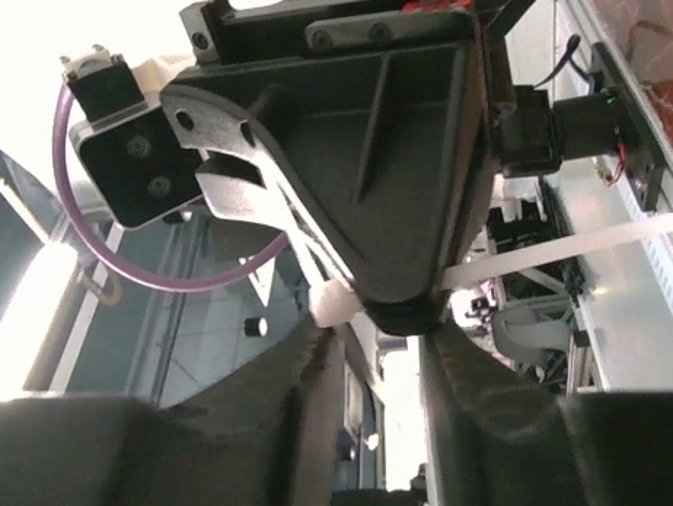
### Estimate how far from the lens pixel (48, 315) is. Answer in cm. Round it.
99 centimetres or so.

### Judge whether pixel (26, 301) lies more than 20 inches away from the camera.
yep

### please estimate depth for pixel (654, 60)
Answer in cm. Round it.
The depth is 45 centimetres.

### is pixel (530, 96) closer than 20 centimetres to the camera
nope

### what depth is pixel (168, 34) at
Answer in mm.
The camera is 831 millimetres from pixel (168, 34).

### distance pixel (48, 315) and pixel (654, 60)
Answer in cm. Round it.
Close to 95 centimetres.

